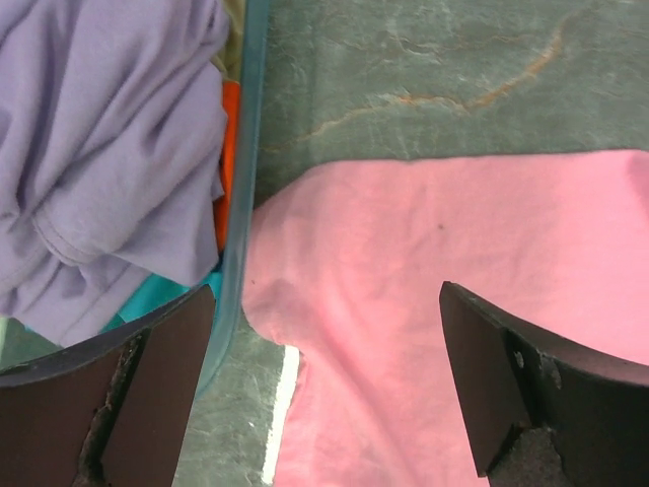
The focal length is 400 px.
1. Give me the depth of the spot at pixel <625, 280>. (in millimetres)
I'd estimate 249 mm.
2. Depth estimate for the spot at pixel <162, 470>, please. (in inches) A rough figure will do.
4 in.
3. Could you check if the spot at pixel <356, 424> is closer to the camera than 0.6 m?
Yes.
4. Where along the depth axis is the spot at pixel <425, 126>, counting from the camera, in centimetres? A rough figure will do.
Estimated at 26 cm.
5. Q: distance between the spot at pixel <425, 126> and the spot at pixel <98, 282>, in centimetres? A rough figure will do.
Around 21 cm, point to point.
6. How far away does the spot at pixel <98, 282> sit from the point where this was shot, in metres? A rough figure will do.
Close to 0.19 m.
